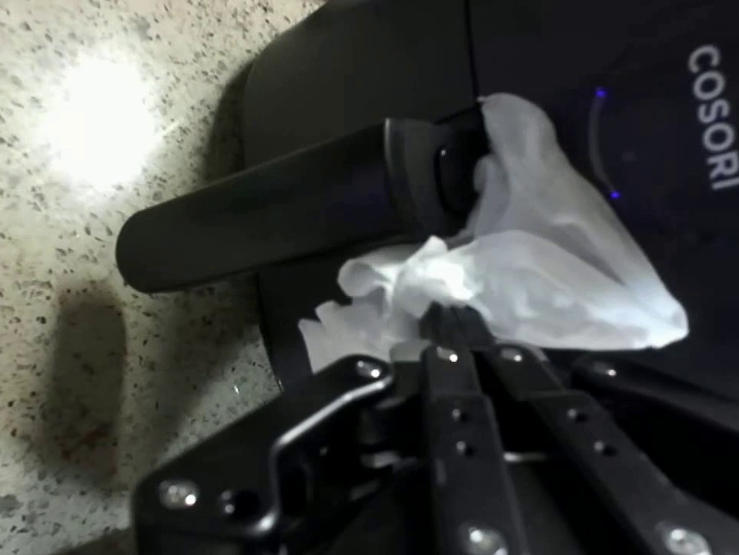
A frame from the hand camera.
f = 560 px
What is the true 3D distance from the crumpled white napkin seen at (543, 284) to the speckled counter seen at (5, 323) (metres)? 0.199 m
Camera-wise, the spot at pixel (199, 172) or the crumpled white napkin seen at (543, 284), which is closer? the crumpled white napkin seen at (543, 284)
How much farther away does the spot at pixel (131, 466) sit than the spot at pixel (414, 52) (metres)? 0.036 m
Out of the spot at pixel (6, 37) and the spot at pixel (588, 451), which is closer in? the spot at pixel (588, 451)
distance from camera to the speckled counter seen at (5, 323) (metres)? 0.215 m
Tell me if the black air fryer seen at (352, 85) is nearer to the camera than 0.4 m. yep
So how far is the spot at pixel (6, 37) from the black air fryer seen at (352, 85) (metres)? 0.147 m
